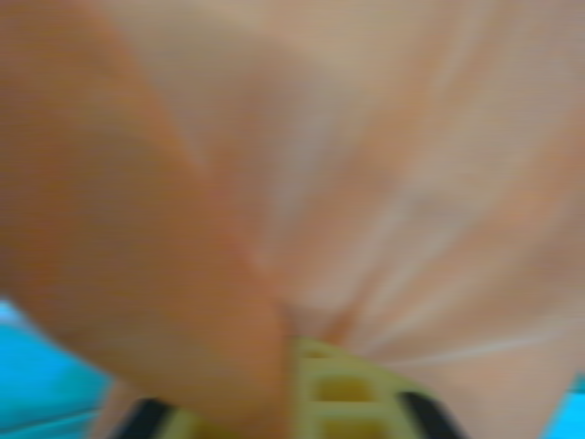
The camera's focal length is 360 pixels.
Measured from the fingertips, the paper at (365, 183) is 4.8 cm away.
